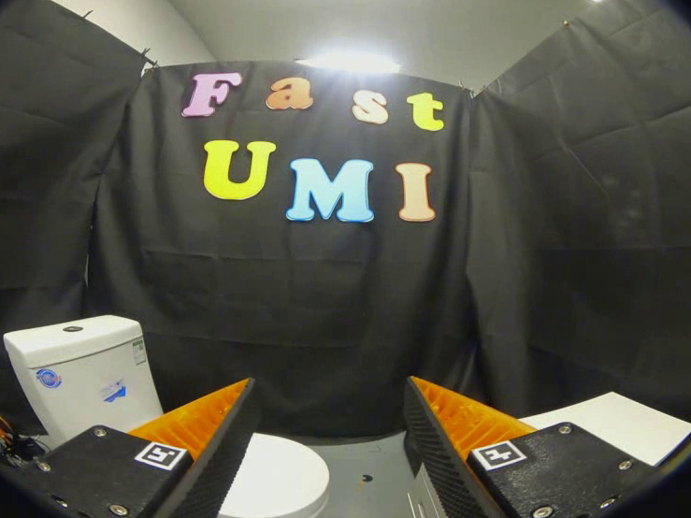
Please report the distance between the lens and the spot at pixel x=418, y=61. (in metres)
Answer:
Approximately 2.363 m.
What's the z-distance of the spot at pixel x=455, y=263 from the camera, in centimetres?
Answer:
About 118.2 cm from the camera.
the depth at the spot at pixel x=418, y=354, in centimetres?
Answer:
It's about 118.6 cm away.
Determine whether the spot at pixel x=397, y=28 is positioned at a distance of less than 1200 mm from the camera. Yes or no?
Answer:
no
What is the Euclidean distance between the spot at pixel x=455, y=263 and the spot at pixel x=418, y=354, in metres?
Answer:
Approximately 0.457 m.
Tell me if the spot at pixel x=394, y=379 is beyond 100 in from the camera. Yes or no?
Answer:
no
